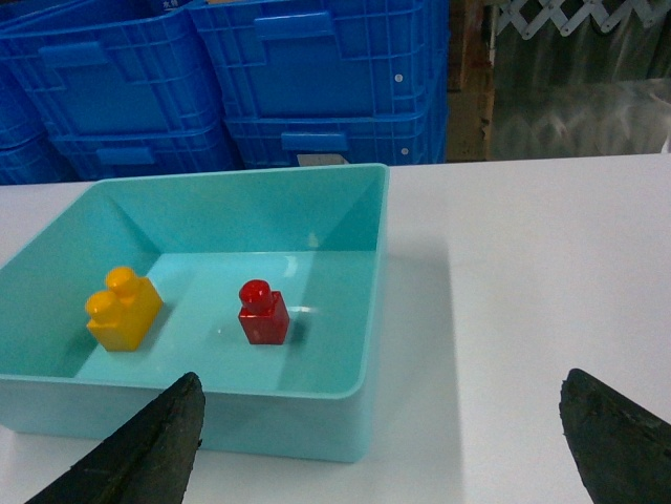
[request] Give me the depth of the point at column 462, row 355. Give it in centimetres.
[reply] Approx. 33.9 centimetres.
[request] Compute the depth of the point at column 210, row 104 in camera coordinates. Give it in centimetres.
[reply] Approx. 66.1 centimetres.
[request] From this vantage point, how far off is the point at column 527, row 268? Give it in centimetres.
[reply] Approx. 39.9 centimetres.
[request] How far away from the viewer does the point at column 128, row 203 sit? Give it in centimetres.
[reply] Approx. 44.4 centimetres.
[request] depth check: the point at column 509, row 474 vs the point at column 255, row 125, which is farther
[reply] The point at column 255, row 125.
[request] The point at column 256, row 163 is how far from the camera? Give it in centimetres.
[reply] Approx. 72.8 centimetres.
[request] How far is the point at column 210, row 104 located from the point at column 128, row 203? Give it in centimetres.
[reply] Approx. 28.6 centimetres.
